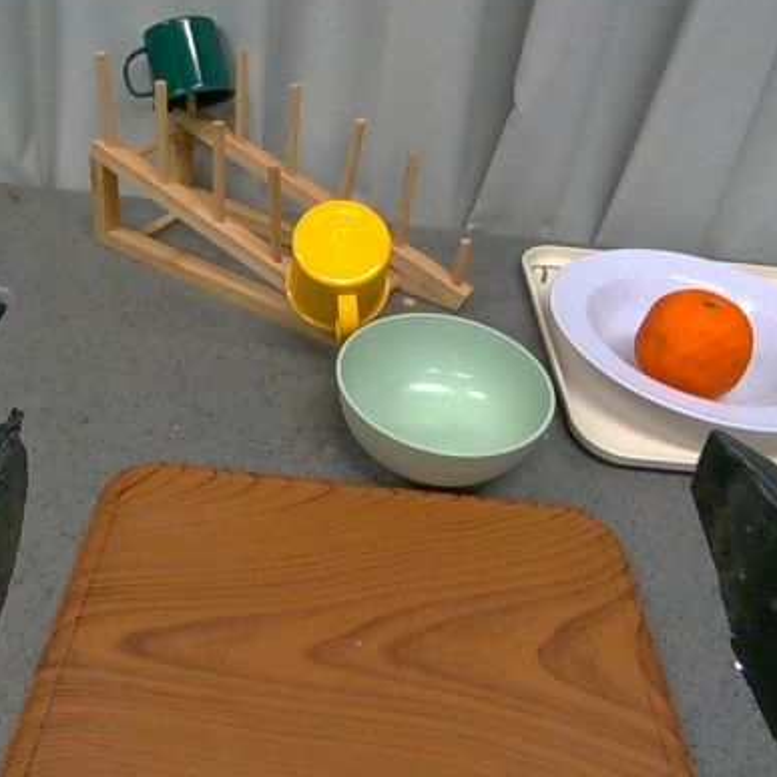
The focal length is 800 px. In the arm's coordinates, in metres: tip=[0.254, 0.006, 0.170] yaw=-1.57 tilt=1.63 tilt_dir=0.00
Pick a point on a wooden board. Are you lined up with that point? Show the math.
Wooden board: at (344, 637)
Spot straight below the gripper: below the image
Offset right in the image ≈ 0.032 m
Offset up in the image ≈ 0.205 m
Image right, in the arm's axes = (cos(yaw), sin(yaw)) = (cos(-1.57), sin(-1.57)) = (0.001, -1.000)
Image up, in the arm's axes = (-sin(yaw), cos(yaw)) = (1.000, 0.001)
Move = offset right * image right + offset up * image up = 0.032 * (0.001, -1.000) + 0.205 * (1.000, 0.001) = (0.205, -0.032) m
Goal = tip + move = (0.254, 0.006) + (0.205, -0.032) = (0.459, -0.026) m
Distance to move = sqrt(0.205^2 + (-0.032)^2) = 0.207 m
Lined up (within 0.02 m)? 0.207 >= 0.02, so no
